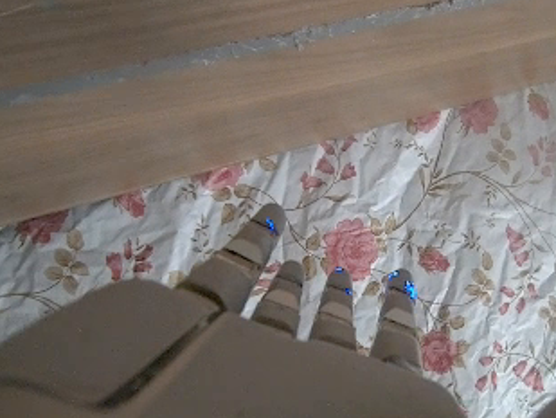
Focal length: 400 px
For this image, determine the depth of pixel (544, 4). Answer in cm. Roughly 31.8 centimetres
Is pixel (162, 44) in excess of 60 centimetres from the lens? Nope
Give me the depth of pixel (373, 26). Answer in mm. Roughly 295 millimetres
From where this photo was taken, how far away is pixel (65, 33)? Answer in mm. Roughly 244 millimetres
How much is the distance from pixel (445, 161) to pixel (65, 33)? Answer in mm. Roughly 452 millimetres
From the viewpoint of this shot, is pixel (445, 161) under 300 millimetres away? Nope
